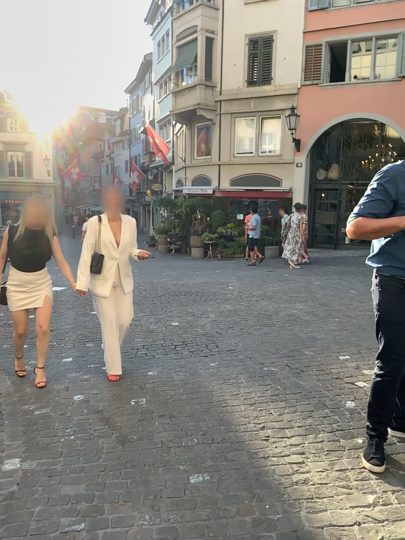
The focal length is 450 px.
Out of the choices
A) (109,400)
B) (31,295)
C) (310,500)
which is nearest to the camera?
(310,500)

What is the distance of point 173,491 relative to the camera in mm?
2213

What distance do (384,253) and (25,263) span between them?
108 inches

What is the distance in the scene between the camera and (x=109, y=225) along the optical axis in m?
3.72

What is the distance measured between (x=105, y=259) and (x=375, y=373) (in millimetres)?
2287

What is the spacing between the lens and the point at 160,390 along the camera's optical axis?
3602mm

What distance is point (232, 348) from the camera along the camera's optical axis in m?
4.65

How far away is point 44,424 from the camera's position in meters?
3.05

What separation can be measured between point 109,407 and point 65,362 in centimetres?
125

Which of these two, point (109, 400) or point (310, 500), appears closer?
point (310, 500)

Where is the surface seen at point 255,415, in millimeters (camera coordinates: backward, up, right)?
(-3080, -1039, 367)

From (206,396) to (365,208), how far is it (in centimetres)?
189

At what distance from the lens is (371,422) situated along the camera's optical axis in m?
2.46

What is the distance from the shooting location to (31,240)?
143 inches

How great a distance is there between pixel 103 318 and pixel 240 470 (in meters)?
1.86

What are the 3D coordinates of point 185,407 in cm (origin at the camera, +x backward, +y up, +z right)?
(-325, -104, -12)

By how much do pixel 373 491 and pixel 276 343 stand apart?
101 inches

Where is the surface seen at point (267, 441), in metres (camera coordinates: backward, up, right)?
(-2.72, -1.07, 0.40)

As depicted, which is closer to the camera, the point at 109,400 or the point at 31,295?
the point at 109,400

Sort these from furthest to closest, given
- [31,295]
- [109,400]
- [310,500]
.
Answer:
[31,295], [109,400], [310,500]

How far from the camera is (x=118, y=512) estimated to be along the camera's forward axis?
2053mm

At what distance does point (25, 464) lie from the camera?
2.51 meters
